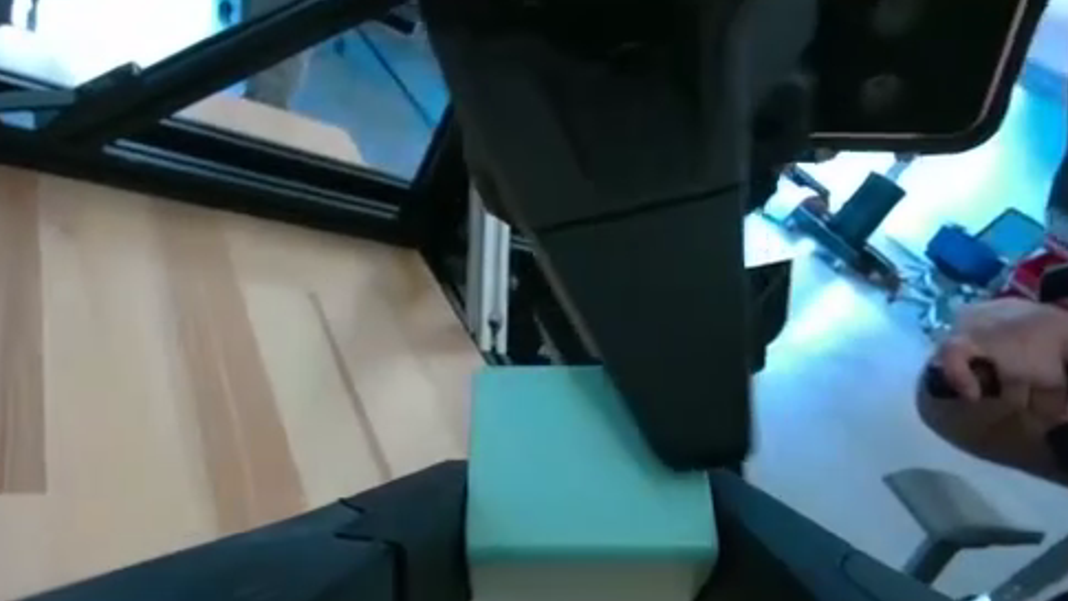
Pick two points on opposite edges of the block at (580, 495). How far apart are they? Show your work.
Real size ~ 3.1 cm
Edges: (470, 495), (710, 495)
Apparent size = 710 - 470 = 240 px
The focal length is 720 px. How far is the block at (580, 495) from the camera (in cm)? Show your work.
Distance from the camera = focal length * real size / apparent size = 720 * 3.1 / 240 = 9.3 cm
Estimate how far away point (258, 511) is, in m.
0.268
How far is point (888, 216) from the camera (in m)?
3.485
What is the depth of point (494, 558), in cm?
8.9
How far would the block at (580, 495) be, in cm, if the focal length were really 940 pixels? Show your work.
Distance from the camera = focal length * real size / apparent size = 940 * 3.1 / 240 = 12.1 cm
